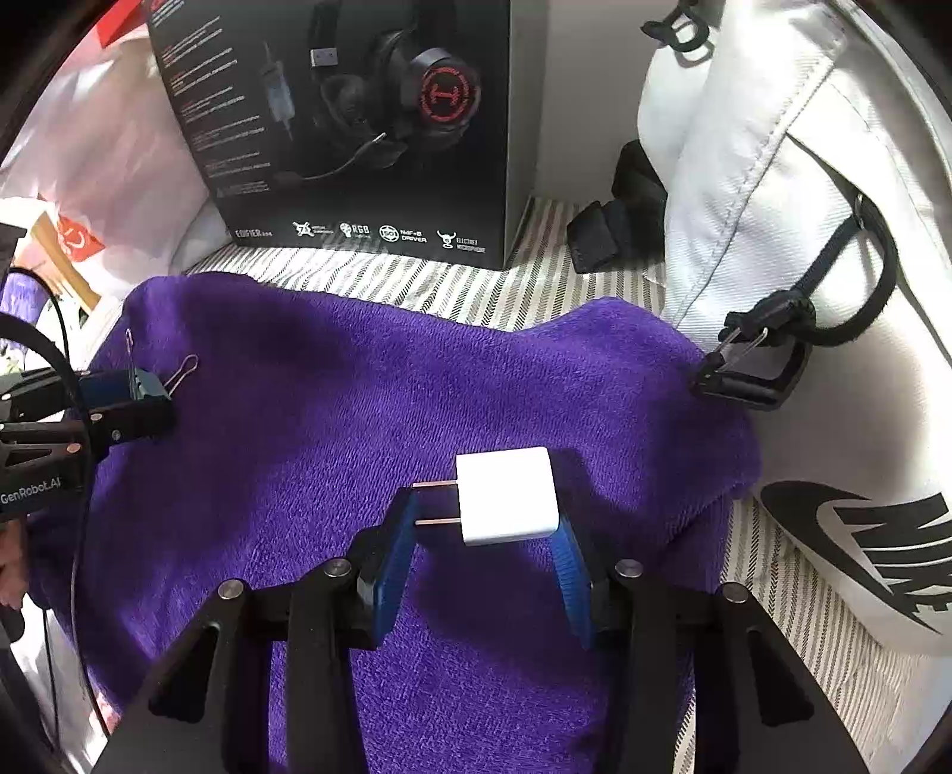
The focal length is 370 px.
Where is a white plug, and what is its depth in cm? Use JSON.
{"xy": [507, 490], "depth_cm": 10.2}
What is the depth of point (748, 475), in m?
0.088
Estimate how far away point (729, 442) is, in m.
0.093
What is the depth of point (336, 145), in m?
0.134
